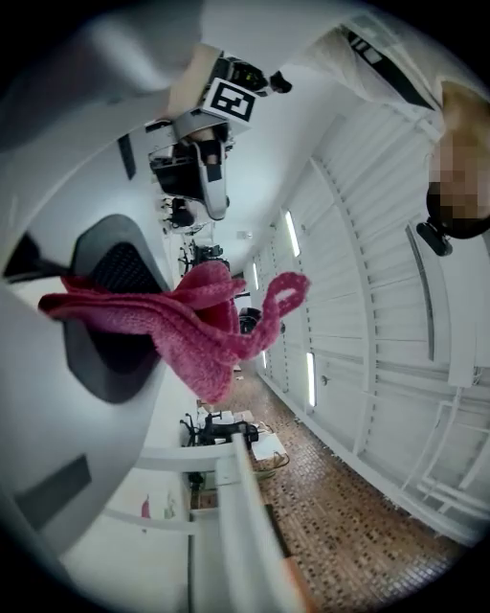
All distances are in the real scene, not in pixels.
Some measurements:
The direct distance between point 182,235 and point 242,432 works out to 14 ft.
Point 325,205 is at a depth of 7 ft.
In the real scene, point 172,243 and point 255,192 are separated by 8 ft, point to point.
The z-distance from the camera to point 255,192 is 10 ft.
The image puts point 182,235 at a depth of 10 ft.
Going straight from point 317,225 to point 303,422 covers 15 ft.
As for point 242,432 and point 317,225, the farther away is point 317,225.
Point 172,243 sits 8 ft from the camera.
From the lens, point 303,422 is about 9 ft away.
